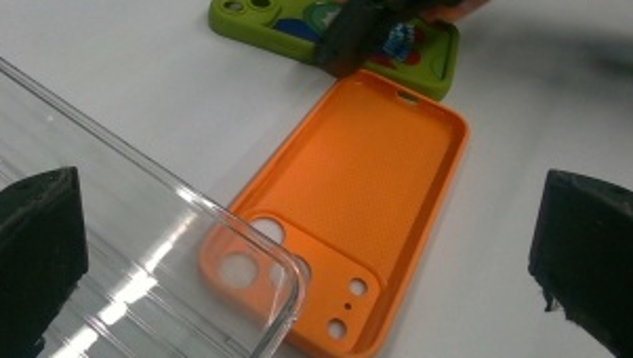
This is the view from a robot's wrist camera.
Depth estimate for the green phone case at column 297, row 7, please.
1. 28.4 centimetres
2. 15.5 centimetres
1.

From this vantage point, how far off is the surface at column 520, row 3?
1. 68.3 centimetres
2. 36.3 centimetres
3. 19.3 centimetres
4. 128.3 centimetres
2.

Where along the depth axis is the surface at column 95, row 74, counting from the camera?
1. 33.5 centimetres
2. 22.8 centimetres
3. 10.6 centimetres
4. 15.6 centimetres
2.

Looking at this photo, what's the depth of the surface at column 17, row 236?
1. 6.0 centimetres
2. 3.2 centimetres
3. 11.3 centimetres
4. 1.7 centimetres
1.

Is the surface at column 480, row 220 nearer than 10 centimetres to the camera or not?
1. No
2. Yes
1.

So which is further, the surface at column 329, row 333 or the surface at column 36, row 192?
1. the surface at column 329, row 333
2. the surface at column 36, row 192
1.

